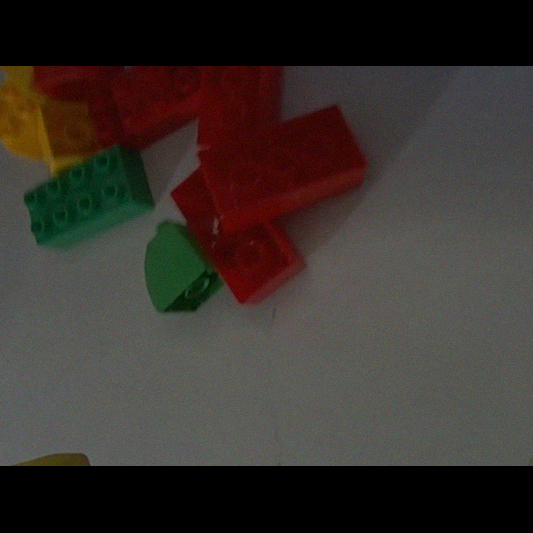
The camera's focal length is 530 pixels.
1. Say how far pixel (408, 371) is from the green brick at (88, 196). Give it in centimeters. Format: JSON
{"estimate_cm": 17.3}
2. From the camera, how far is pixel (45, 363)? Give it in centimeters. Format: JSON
{"estimate_cm": 30.4}
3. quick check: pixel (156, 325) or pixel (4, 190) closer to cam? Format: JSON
{"estimate": "pixel (156, 325)"}
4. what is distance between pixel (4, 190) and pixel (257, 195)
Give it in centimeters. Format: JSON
{"estimate_cm": 18.3}
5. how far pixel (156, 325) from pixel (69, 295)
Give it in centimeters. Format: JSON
{"estimate_cm": 5.9}
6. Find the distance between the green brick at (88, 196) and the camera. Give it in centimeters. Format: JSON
{"estimate_cm": 26.8}
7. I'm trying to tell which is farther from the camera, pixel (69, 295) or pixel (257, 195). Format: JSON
{"estimate": "pixel (69, 295)"}
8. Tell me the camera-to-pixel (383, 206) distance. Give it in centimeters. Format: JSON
{"estimate_cm": 23.4}
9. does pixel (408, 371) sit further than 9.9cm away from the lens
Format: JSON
{"estimate": true}
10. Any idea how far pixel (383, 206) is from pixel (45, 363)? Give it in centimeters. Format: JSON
{"estimate_cm": 20.5}
